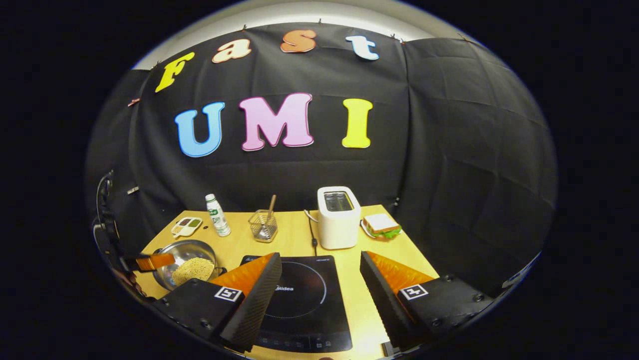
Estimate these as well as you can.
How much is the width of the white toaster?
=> 5 inches
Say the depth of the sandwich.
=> 21 inches
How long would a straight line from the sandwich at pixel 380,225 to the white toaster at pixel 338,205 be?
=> 7 inches
